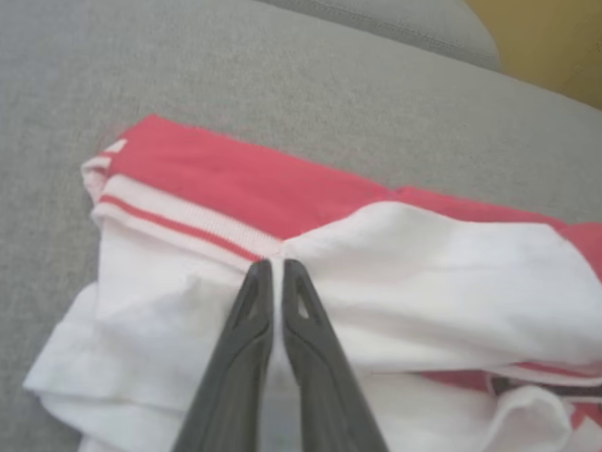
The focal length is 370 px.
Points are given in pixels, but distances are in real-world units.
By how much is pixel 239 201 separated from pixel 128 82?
91mm

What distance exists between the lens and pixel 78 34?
0.178 metres

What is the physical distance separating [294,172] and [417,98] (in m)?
0.146

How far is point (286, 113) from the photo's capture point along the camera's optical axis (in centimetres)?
18.8

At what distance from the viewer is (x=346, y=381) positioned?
0.067 meters

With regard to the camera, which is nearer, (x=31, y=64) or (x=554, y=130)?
(x=31, y=64)

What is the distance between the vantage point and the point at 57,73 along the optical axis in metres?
0.155

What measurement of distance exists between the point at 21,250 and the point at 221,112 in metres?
0.102

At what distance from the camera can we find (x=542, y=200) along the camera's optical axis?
21.7cm

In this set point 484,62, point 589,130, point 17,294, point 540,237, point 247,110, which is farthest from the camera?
point 484,62

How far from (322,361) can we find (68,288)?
79 mm

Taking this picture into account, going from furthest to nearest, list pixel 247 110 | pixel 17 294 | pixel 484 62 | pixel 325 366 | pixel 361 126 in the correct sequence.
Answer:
pixel 484 62, pixel 361 126, pixel 247 110, pixel 17 294, pixel 325 366

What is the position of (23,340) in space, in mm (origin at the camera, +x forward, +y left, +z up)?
(91, 74, -30)

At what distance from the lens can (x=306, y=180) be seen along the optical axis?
0.142 metres

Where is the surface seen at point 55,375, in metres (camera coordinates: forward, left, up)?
(0.085, 0.060, -0.037)

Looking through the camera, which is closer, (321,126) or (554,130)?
(321,126)

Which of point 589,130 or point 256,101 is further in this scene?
point 589,130

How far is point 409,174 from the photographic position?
189 mm

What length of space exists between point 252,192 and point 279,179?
13mm

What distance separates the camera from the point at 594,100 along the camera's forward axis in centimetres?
57.6

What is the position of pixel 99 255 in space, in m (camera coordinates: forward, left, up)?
(0.111, 0.063, -0.009)

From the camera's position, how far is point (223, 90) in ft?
0.603

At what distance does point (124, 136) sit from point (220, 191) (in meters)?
0.043
